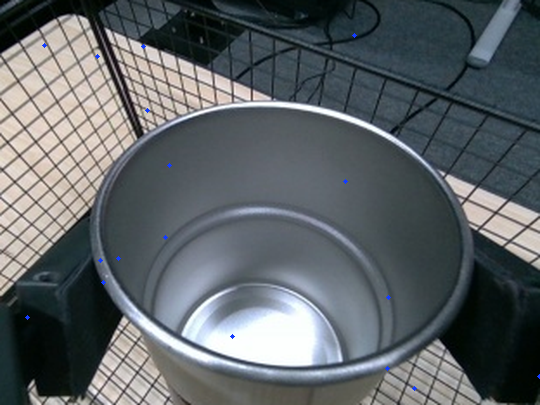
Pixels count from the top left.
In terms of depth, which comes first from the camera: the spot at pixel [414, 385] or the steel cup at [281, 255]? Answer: The steel cup at [281, 255]
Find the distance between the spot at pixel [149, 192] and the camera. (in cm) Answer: 8.9 centimeters
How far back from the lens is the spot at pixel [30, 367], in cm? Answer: 5.9 centimeters
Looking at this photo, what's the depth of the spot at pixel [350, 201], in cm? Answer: 10.7 centimeters
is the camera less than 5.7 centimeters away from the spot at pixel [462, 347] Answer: No
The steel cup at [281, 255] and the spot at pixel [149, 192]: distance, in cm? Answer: 5.6 centimeters
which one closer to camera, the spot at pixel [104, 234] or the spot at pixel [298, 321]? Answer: The spot at pixel [104, 234]
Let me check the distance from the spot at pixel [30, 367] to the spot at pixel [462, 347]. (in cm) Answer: 8.2 centimeters
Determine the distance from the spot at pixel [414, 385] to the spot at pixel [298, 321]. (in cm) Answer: 15.7 centimeters
